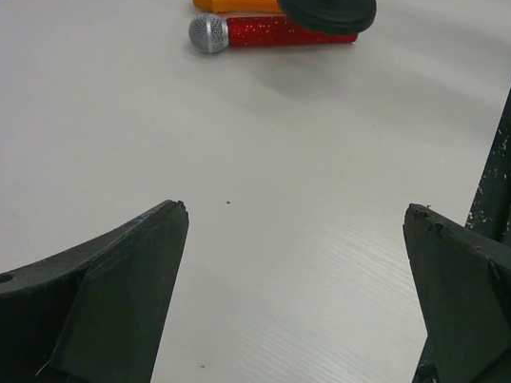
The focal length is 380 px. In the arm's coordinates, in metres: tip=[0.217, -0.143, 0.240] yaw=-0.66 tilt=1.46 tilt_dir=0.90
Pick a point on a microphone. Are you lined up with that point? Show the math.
Microphone: pixel (213, 33)
Spot straight below the gripper: (281, 322)
Offset right in the image ≈ -0.094 m
Offset up in the image ≈ 0.337 m
Image right, in the arm's axes = (cos(yaw), sin(yaw)) = (cos(-0.66), sin(-0.66)) = (0.790, -0.613)
Image up, in the arm's axes = (-sin(yaw), cos(yaw)) = (0.613, 0.790)
Move = offset right × image right + offset up × image up = -0.094 × (0.790, -0.613) + 0.337 × (0.613, 0.790) = (0.132, 0.324) m
Target = tip + move = (0.217, -0.143) + (0.132, 0.324) = (0.349, 0.181) m
Length of the move = √(0.132² + 0.324²) = 0.350 m
Lined up (within 0.02 m)? 0.350 ≥ 0.02, so no
